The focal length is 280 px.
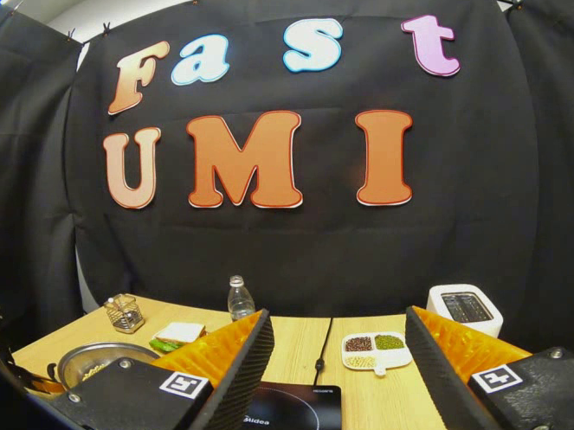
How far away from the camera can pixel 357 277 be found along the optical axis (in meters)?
0.805

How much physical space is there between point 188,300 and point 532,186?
125.9 cm

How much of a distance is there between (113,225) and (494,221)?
134.4cm

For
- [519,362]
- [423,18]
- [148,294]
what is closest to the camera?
[519,362]

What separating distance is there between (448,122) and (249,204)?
25.72 inches

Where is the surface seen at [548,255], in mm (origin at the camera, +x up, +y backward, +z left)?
(-176, -571, -805)

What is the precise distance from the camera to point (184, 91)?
0.801 metres

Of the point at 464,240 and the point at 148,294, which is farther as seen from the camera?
the point at 148,294

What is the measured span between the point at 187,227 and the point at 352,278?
55.3 cm

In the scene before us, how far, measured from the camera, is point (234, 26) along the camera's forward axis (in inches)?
29.45

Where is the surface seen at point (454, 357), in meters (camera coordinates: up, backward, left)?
(-0.071, -0.086, -0.066)

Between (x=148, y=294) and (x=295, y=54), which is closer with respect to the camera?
(x=295, y=54)

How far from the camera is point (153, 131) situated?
834 mm

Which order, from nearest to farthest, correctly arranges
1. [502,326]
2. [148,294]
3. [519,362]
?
[519,362]
[502,326]
[148,294]

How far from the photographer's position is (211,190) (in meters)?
0.827

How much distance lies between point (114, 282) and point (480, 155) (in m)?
1.473

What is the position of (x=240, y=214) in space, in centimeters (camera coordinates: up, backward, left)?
(0.1, -82.9, 14.1)

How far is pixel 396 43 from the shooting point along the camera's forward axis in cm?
65.5

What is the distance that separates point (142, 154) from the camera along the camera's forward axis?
0.856m

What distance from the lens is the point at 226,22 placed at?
753mm

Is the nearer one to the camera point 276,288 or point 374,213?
point 374,213

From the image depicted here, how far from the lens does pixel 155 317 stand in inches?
30.56

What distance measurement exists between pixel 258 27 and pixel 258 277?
0.942 metres
